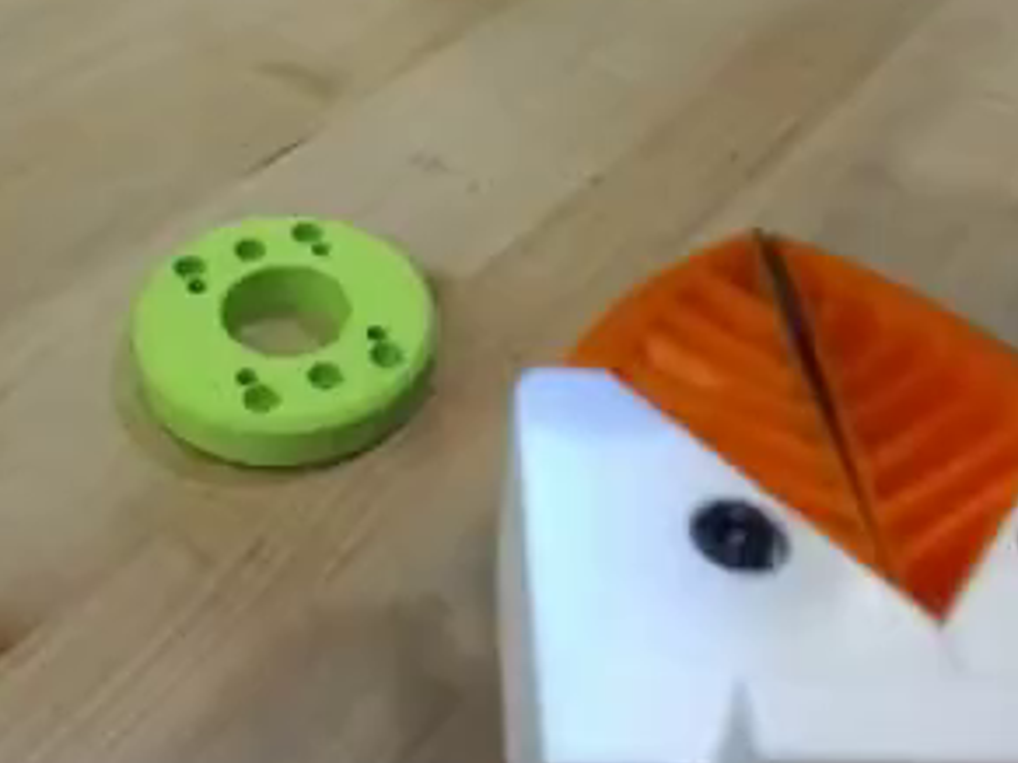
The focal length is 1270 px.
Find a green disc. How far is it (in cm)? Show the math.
Location: (281, 316)
Edges: (134, 341), (432, 341)
Size in the image = 432 - 134 = 298 px
True size ≈ 8.6 cm
Distance = focal length · true size / size in the image = 1270 · 8.6 / 298 = 36.7 cm
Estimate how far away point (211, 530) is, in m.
0.343
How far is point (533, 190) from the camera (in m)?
0.456
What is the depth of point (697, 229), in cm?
44.5
